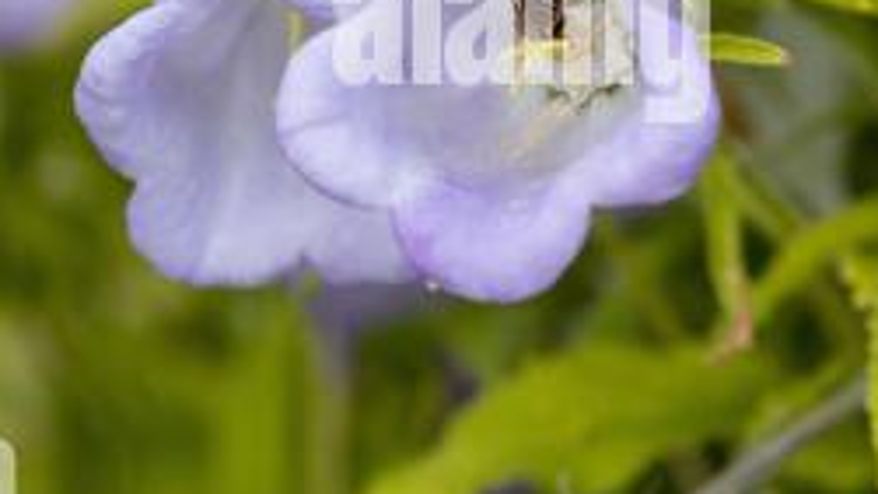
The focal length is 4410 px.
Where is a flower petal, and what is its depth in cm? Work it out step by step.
Location: (494, 236)
Endpoints: (400, 236), (585, 236)
Apparent span = 585 - 400 = 185 px
Actual span ~ 2.1 cm
Depth = focal length * actual span / apparent span = 4410 * 2.1 / 185 = 50.1 cm
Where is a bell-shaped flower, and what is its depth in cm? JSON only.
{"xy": [498, 68], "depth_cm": 51.6}
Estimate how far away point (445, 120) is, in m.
0.51
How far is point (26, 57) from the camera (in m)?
0.76
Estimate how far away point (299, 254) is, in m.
0.53
